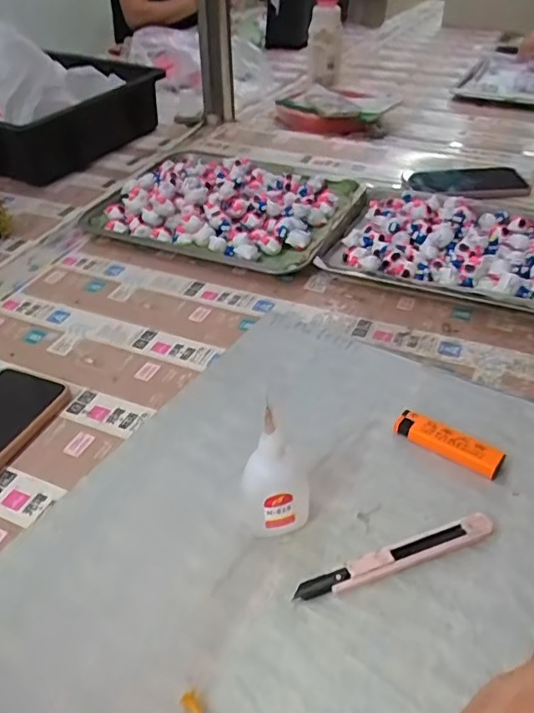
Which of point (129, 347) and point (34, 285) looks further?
point (34, 285)

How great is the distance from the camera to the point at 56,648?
0.322 metres

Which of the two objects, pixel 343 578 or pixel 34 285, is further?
pixel 34 285

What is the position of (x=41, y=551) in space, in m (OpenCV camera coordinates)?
(-0.148, 0.128, 0.371)

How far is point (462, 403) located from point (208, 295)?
0.284 metres

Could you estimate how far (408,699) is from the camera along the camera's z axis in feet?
0.976

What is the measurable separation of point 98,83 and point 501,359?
717 mm

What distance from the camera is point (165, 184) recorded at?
693 millimetres

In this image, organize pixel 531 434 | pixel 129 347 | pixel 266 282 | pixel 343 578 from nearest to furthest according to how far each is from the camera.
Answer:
pixel 343 578 < pixel 531 434 < pixel 129 347 < pixel 266 282

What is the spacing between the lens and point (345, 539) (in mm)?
373

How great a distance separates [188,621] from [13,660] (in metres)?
0.098

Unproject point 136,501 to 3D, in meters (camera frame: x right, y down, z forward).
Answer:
(-0.092, 0.103, 0.399)

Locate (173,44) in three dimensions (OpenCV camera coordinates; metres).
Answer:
(-0.184, -0.610, 1.103)

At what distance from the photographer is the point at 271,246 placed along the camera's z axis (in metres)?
0.648

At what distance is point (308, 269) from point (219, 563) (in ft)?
1.162

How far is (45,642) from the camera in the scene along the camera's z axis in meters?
0.325

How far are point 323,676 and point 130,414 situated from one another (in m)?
0.251

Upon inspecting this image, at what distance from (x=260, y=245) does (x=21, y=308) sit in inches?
10.65

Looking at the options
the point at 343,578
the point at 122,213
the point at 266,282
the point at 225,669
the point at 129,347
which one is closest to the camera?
the point at 225,669

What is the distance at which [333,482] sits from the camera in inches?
16.09

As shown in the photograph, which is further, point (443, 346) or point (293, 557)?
point (443, 346)

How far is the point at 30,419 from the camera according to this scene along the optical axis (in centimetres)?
46.7

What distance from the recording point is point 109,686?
1.004 feet
